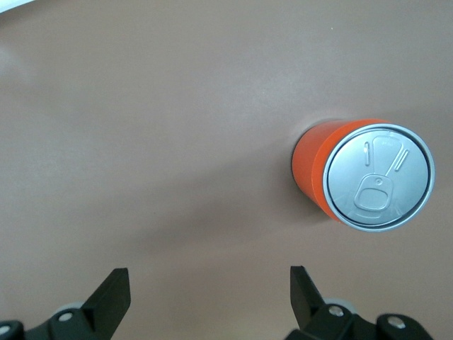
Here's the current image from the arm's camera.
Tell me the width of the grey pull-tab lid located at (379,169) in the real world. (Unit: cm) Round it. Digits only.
17
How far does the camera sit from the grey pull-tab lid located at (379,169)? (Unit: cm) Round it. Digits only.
41
